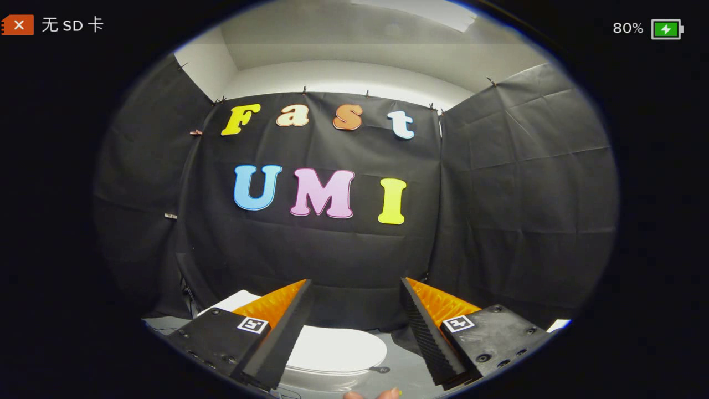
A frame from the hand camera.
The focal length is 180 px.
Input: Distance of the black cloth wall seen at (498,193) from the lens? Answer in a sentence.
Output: It's roughly 746 mm from the lens.
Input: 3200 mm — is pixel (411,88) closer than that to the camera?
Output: yep
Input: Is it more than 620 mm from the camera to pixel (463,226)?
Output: yep
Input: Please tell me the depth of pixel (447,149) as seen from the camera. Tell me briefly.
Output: 1128 mm or so.
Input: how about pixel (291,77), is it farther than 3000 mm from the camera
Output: nope
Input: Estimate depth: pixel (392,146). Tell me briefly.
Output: Estimated at 1136 mm.
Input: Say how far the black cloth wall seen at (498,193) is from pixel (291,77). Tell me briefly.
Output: Somewhere around 1866 mm.
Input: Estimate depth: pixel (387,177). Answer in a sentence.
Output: It's roughly 1102 mm from the lens.
